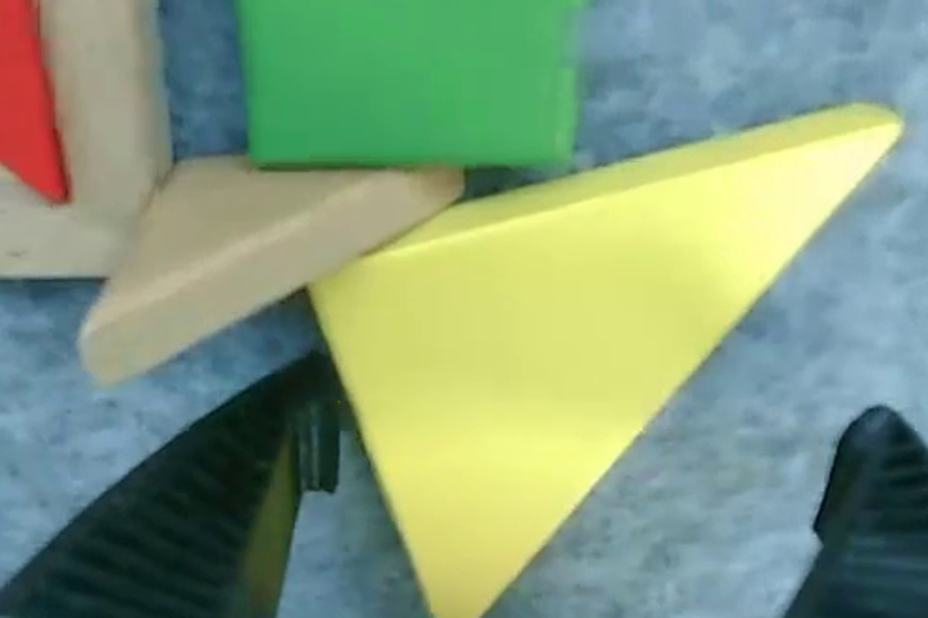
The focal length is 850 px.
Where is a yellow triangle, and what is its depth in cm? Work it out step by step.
Pixel: (524, 331)
Endpoints: (468, 204), (677, 386)
Apparent size = √((677 - 468)² + (386 - 204)²) = 277 px
Real size ≈ 3.4 cm
Depth = focal length × real size / apparent size = 850 × 3.4 / 277 = 10.4 cm
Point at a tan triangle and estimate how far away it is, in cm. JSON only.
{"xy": [233, 237], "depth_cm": 8.4}
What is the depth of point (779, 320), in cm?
11.4
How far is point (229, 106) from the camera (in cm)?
9.9
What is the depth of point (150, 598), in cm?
8.0
